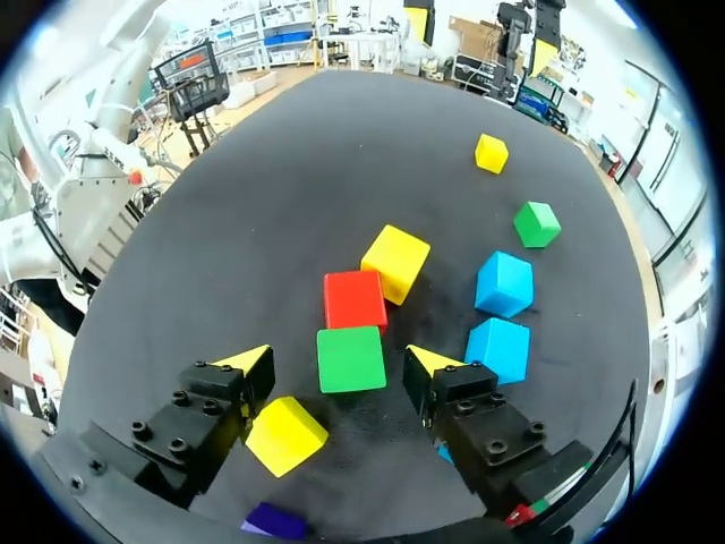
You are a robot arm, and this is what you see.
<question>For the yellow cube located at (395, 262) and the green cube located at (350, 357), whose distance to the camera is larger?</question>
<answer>the yellow cube</answer>
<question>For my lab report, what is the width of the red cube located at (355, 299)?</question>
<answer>0.030m</answer>
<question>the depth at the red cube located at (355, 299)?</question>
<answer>0.119m</answer>
